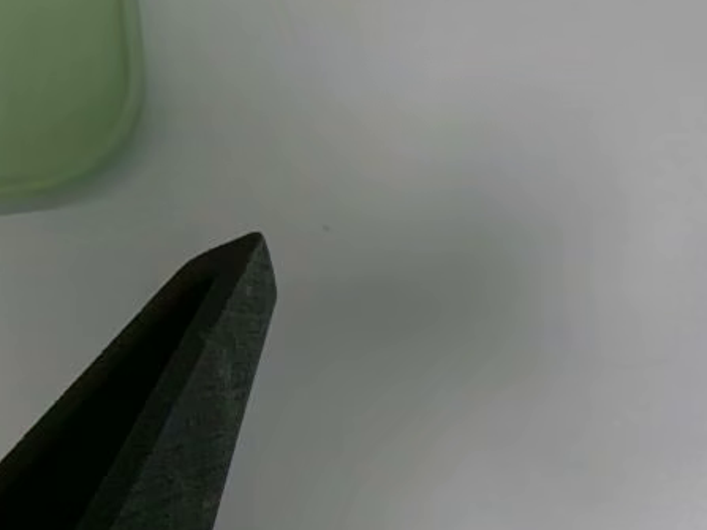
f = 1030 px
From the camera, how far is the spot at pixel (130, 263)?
Approx. 33.6 cm

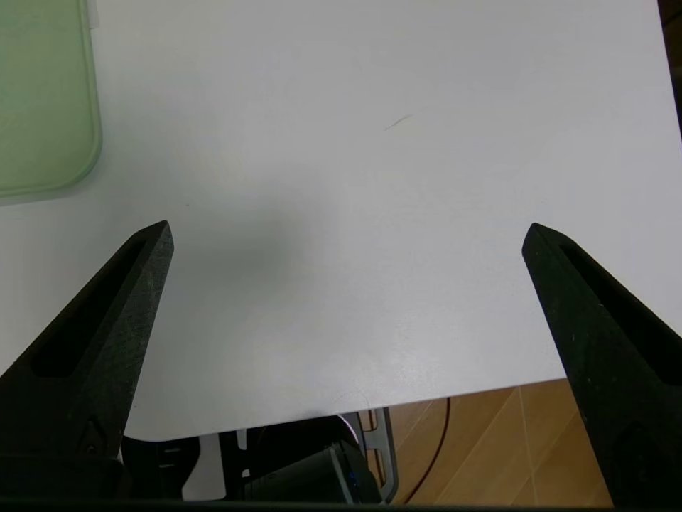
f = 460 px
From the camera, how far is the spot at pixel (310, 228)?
Approx. 31.0 cm

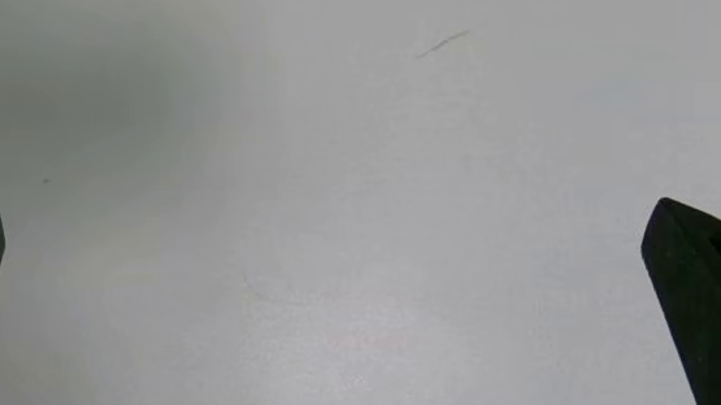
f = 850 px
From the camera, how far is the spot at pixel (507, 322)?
Approx. 33.9 cm

